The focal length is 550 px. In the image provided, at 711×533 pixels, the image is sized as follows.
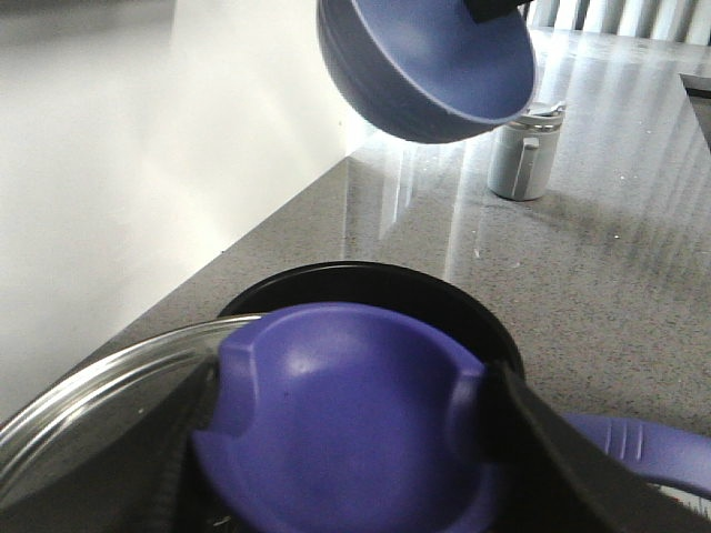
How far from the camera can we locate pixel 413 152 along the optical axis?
94.5 centimetres

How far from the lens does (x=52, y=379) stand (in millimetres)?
446

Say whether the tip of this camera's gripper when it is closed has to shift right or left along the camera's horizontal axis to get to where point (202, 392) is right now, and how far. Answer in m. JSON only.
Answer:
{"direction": "left", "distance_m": 0.029}

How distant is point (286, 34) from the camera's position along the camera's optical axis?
0.64 meters

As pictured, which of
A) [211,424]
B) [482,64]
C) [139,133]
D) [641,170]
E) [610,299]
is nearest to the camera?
[211,424]

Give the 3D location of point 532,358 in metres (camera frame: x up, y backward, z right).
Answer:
(-0.105, -0.509, 0.163)

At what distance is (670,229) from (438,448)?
767 millimetres

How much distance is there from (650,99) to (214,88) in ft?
3.96

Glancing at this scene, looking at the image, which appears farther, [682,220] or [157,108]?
[682,220]

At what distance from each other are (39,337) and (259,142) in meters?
0.32

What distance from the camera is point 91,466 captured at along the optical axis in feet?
0.24

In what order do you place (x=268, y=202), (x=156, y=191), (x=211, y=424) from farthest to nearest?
(x=268, y=202), (x=156, y=191), (x=211, y=424)

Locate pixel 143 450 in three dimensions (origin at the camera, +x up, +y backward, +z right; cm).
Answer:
(-3.2, -8.6, -3.3)

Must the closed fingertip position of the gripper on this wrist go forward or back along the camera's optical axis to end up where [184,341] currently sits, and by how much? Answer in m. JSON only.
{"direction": "forward", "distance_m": 0.084}

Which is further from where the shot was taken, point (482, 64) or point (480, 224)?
point (480, 224)

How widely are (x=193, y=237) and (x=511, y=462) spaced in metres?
0.51

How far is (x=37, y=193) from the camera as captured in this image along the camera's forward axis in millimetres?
389

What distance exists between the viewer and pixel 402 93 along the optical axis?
29.4 cm

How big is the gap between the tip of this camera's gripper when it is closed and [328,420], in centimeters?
0.8

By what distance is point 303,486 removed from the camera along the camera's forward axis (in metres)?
0.10

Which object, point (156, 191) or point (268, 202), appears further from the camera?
point (268, 202)

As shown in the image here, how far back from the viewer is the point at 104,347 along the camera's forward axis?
19.12 inches

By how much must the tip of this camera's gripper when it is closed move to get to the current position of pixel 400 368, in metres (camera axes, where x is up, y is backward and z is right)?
(0.006, -0.004, 0.010)

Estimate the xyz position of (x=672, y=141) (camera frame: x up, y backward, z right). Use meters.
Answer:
(0.200, -1.078, 0.616)

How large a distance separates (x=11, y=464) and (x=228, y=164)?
1.482 ft

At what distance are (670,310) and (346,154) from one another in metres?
0.52

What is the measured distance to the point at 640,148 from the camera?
1.03 meters
